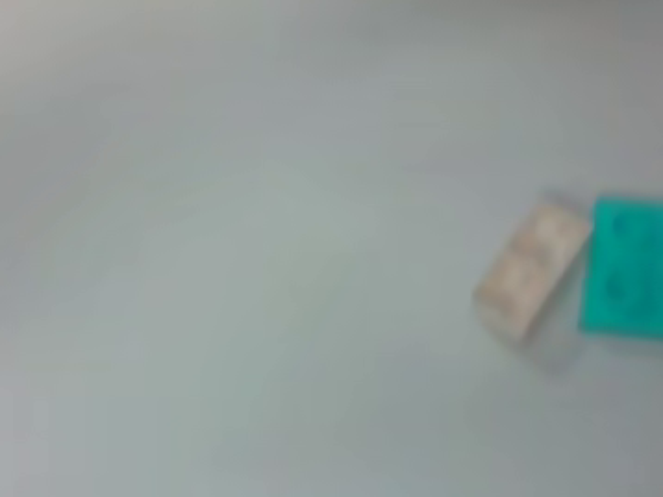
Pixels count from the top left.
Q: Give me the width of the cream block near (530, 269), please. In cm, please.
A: 1.5 cm
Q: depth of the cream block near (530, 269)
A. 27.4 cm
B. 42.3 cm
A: A.
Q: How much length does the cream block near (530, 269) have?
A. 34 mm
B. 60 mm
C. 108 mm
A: A.
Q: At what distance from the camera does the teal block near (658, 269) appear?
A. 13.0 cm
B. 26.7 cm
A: B.
